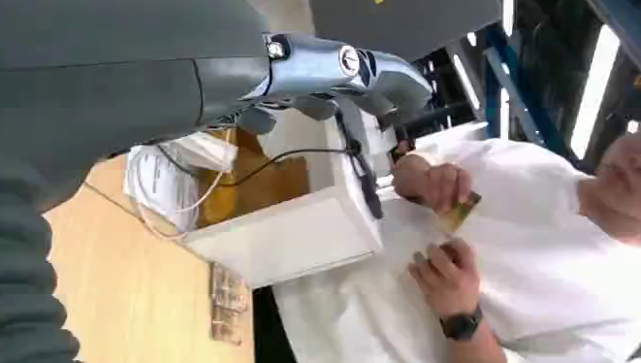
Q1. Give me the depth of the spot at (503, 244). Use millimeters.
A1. 700 millimeters.

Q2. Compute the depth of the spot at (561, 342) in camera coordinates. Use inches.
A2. 25.0 inches.

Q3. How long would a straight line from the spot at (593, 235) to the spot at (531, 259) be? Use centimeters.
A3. 10.7 centimeters.

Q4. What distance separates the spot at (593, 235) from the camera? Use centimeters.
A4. 67.0 centimeters.

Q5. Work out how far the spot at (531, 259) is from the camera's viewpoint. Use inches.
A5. 26.5 inches.

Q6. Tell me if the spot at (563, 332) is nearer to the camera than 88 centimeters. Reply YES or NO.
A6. YES.

